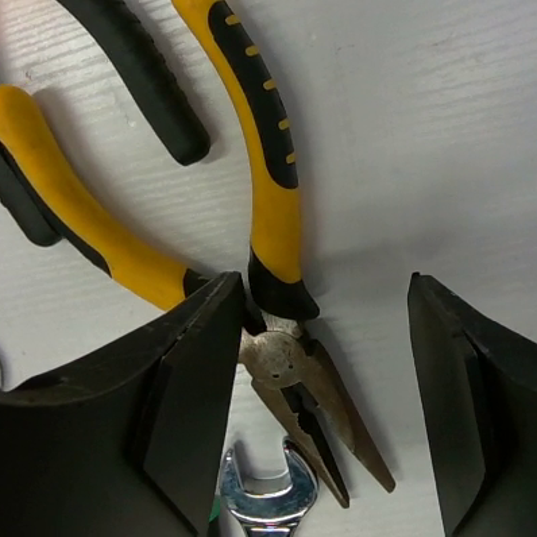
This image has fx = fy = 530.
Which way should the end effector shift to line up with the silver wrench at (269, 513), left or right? Left.
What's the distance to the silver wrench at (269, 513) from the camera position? 17.5 centimetres.
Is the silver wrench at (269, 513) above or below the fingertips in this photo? Below.
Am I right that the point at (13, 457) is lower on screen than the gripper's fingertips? Yes.
